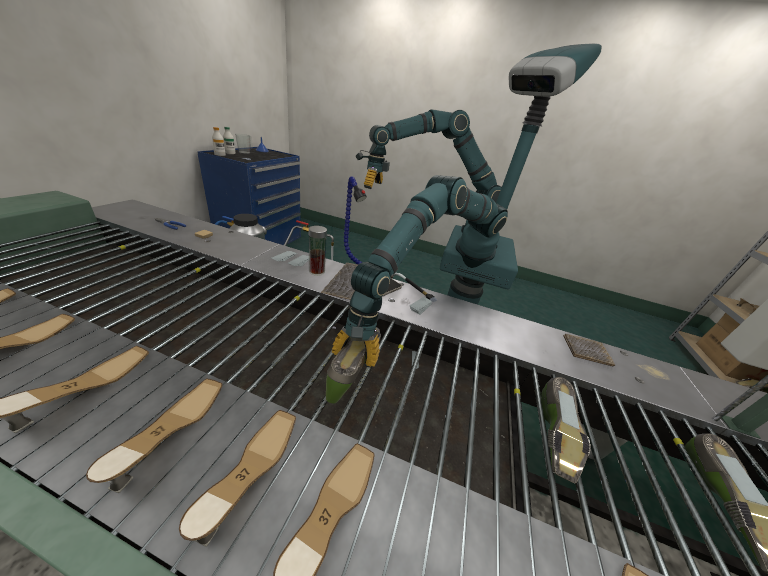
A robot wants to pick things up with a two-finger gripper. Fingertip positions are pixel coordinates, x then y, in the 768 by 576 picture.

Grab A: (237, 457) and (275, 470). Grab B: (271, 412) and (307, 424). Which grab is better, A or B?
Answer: A

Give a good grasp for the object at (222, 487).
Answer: [[226, 469], [269, 486]]

